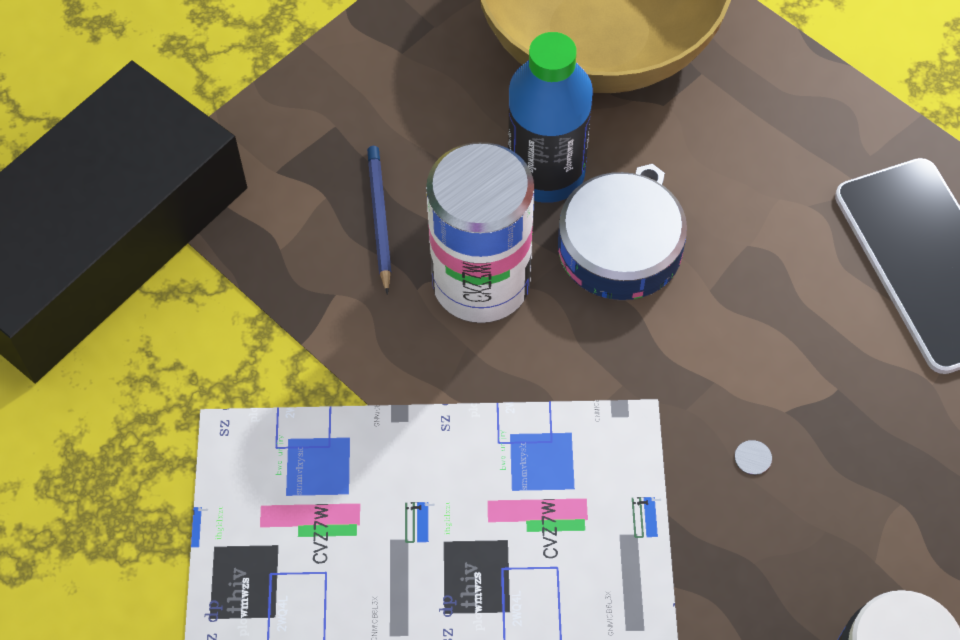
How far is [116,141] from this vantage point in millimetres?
1078

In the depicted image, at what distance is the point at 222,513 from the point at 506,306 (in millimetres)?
227

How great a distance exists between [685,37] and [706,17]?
21 millimetres

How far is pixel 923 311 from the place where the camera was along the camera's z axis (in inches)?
42.37

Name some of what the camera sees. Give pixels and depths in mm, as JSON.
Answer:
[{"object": "box", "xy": [104, 211], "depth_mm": 1051}, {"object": "can", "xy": [480, 231], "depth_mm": 979}]

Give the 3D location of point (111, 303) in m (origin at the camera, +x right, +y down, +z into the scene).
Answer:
(-0.245, -0.011, 1.080)

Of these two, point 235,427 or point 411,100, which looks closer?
point 235,427

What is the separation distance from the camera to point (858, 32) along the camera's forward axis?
120.1 cm

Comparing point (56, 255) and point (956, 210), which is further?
point (956, 210)

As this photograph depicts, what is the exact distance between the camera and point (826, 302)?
3.574 ft

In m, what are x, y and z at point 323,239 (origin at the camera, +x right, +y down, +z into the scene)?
(-0.107, -0.055, 1.116)

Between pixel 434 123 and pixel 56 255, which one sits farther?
pixel 434 123

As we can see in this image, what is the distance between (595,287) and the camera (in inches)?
42.52

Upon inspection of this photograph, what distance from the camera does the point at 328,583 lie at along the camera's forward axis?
996mm

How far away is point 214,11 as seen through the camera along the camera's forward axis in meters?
1.215

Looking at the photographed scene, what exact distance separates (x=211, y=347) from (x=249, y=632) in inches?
7.86

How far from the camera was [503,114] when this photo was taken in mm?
1166

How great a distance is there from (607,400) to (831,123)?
276 millimetres
